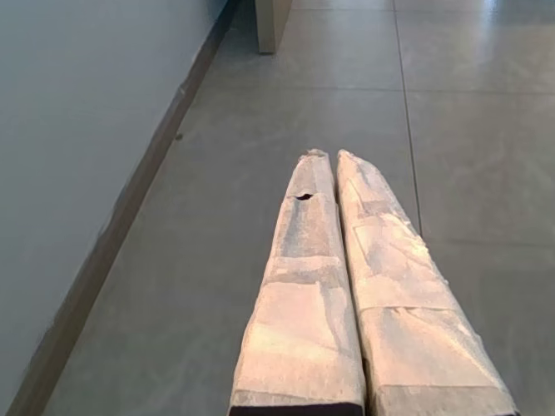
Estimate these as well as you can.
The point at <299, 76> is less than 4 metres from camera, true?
yes
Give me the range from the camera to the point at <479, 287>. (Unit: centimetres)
approximately 97.8 centimetres
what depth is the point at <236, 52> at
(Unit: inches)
approximately 70.2 inches
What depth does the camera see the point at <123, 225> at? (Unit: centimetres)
approximately 109.5 centimetres
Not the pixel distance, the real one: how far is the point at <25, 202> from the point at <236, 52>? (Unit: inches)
approximately 45.3 inches
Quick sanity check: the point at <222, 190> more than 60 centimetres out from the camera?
yes
